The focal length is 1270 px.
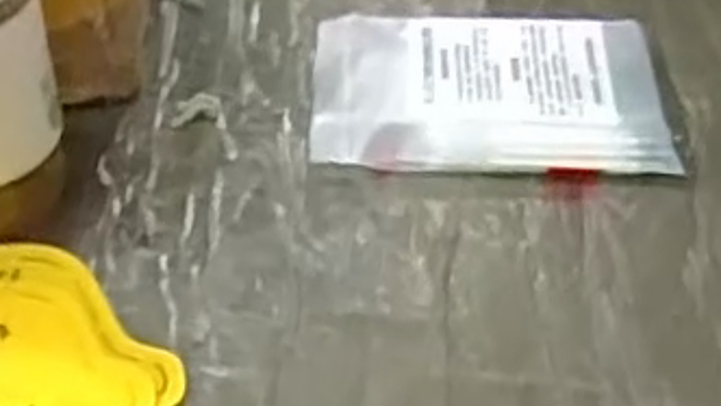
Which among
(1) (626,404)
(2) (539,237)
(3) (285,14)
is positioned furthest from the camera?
(3) (285,14)

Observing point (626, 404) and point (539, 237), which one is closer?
point (626, 404)

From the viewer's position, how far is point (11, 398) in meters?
0.506

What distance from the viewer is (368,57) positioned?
634mm

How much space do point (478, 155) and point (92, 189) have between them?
0.179 metres

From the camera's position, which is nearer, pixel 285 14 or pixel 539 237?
pixel 539 237

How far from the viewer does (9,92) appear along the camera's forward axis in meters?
0.533

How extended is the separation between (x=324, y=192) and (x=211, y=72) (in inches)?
4.00

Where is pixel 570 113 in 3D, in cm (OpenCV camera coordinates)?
(10.1, -4.3, 60.4)

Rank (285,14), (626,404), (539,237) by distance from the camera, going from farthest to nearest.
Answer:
(285,14) → (539,237) → (626,404)

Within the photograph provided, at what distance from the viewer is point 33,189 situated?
0.588 metres

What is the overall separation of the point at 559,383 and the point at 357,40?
219 mm

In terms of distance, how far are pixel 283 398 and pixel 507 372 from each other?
0.092 meters

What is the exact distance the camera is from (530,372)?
52.0 cm

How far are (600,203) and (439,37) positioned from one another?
0.120 metres

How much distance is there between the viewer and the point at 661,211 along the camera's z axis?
587 mm

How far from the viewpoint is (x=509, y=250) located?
570mm

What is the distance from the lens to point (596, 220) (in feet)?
1.914

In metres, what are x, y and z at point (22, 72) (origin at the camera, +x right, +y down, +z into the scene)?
(-0.137, -0.053, 0.533)

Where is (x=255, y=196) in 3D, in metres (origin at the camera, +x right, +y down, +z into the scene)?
(-0.048, -0.003, 0.593)

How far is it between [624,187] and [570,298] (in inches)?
3.11

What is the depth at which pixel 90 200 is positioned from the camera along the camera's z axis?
1.938 feet
